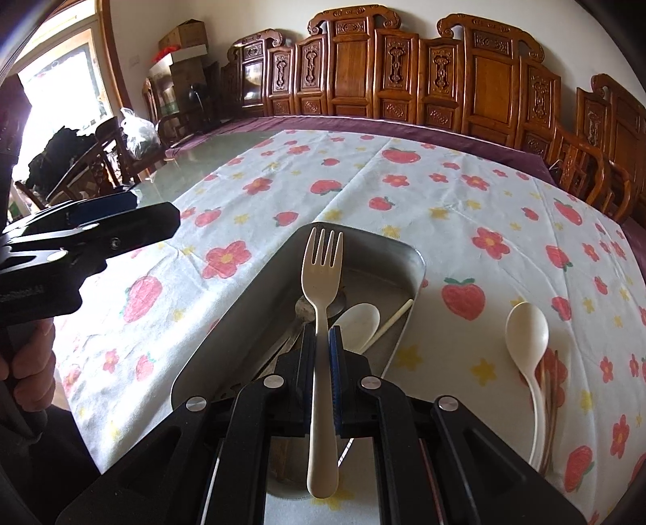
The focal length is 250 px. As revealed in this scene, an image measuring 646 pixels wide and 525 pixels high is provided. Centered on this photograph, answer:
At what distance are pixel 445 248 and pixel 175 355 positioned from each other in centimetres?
32.3

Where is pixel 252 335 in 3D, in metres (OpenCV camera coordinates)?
(-0.061, 0.056, 0.211)

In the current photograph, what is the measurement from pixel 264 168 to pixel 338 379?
0.481 meters

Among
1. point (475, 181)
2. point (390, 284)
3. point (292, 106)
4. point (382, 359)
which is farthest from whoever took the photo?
point (292, 106)

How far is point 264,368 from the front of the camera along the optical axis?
0.200m

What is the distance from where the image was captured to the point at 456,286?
0.764 feet

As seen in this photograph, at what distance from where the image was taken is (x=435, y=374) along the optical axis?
0.178 metres

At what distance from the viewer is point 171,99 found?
123.2cm

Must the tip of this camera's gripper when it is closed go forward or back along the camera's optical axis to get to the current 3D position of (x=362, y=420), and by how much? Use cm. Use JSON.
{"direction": "back", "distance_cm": 6.3}

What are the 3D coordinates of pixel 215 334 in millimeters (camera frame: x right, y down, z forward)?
(-79, 46, 171)

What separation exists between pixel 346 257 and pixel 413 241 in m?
0.094

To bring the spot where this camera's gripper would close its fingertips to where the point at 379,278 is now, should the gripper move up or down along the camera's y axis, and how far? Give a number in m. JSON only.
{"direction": "up", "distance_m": 0.031}

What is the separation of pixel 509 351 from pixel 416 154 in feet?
1.409

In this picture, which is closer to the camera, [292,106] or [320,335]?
[320,335]

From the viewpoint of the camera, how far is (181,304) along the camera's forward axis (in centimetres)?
25.9

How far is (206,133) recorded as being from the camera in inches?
50.47

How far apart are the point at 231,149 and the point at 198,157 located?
0.373 ft

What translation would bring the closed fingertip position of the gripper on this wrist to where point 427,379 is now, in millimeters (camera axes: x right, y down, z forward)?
(85, 51, 48)

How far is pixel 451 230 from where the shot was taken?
0.289m

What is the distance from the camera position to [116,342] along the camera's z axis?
0.750 feet

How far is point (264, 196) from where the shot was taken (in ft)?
1.294

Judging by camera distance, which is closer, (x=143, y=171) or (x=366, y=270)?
(x=366, y=270)

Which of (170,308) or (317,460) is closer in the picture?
(317,460)

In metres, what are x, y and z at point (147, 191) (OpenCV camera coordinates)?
(-0.480, -0.224, 0.539)

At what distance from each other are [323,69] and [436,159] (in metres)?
1.079

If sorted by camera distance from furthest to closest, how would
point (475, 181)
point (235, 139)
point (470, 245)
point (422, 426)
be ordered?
point (235, 139), point (475, 181), point (470, 245), point (422, 426)

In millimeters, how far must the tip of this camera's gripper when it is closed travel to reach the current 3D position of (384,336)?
98
